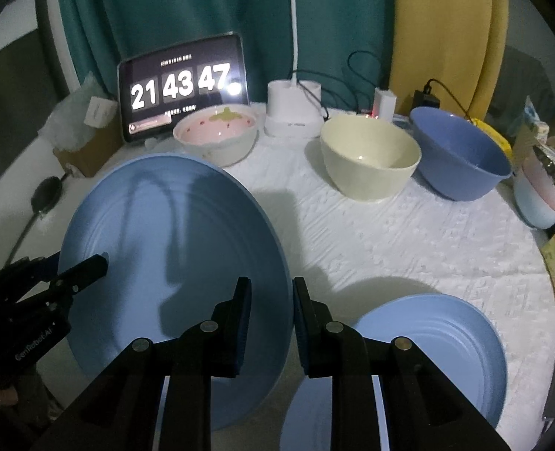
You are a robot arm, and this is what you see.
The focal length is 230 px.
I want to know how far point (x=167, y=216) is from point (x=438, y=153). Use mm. approximately 273 millimeters
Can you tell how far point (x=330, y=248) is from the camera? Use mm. approximately 216 millimeters
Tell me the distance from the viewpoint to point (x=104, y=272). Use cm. approximately 14.2 centimeters
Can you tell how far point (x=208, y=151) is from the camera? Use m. approximately 0.253 meters
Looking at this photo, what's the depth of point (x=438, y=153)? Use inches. approximately 7.8 inches
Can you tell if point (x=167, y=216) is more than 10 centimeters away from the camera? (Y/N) Y
